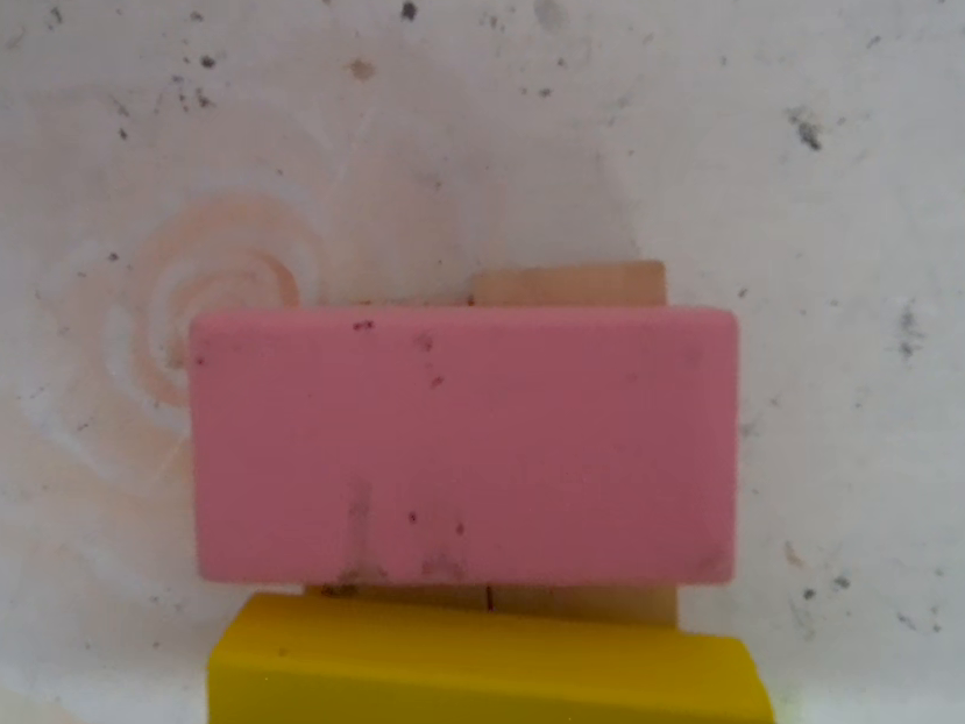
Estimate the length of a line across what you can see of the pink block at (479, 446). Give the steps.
Actual size ≈ 6.0 cm
Endpoints: (193, 446), (736, 446)
Size in the image = 736 − 193 = 543 px
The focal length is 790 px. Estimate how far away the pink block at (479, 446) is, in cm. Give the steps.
Depth = focal length × actual size / size in the image = 790 × 6.0 / 543 = 8.7 cm
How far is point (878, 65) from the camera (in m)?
0.110
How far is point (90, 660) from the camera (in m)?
0.121
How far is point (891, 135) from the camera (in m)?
0.110
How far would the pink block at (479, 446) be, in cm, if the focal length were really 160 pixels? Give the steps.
Depth = focal length × actual size / size in the image = 160 × 6.0 / 543 = 1.8 cm
